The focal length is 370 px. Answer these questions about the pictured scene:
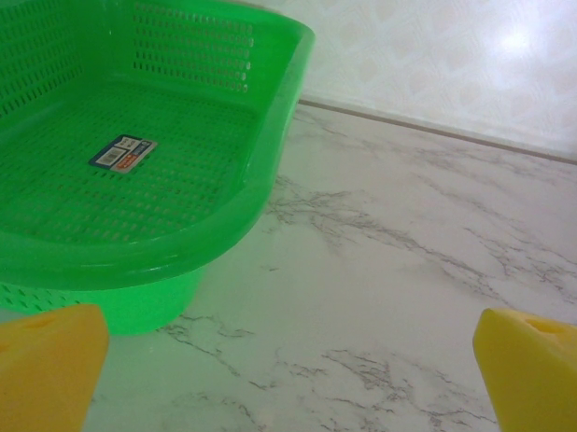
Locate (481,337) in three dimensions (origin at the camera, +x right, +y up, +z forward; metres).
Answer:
(0.049, -0.031, 0.093)

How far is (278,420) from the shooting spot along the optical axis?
0.174m

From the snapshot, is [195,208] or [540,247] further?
[540,247]

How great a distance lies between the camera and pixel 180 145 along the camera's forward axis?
0.331m

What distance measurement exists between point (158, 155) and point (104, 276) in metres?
0.224

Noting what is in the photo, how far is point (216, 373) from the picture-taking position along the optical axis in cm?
18.6

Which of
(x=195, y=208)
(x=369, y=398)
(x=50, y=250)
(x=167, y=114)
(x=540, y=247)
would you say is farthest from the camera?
(x=167, y=114)

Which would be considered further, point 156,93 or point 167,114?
point 156,93

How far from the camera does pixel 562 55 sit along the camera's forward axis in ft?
1.296

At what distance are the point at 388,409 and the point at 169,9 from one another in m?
0.413

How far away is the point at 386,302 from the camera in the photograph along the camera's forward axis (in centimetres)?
23.9

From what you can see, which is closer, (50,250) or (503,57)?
(50,250)

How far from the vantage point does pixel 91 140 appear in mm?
314

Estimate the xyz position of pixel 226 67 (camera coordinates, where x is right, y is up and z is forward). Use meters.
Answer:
(-0.070, 0.167, 0.407)

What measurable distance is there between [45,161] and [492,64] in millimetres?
461

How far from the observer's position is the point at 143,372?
18.1cm

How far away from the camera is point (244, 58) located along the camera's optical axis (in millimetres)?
398

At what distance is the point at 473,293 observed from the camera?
0.258 metres

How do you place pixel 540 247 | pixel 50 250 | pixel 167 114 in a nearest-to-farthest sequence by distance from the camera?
pixel 50 250
pixel 540 247
pixel 167 114

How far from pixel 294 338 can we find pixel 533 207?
0.962 ft

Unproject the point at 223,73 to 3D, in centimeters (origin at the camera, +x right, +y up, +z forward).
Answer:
(-7.3, 16.2, 41.1)

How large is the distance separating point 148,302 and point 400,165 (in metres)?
0.295

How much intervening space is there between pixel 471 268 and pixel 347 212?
0.338 feet
